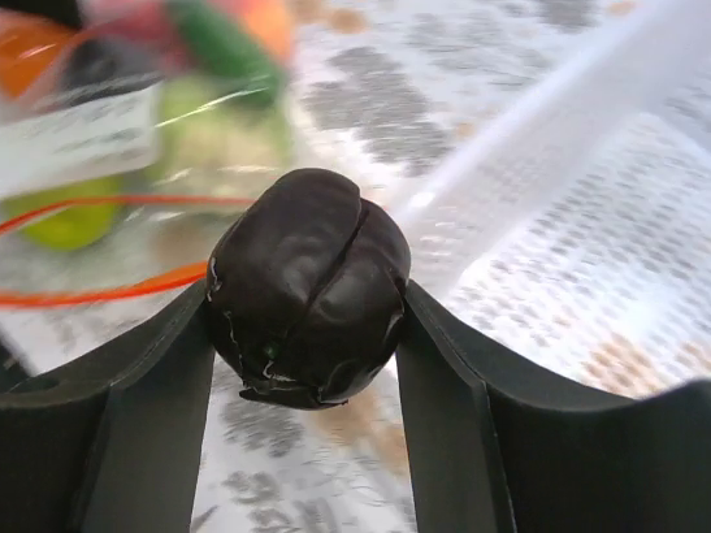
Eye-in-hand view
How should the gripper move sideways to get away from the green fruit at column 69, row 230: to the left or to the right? right
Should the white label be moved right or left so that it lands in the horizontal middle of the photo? right
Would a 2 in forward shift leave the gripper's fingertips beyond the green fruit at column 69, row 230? no
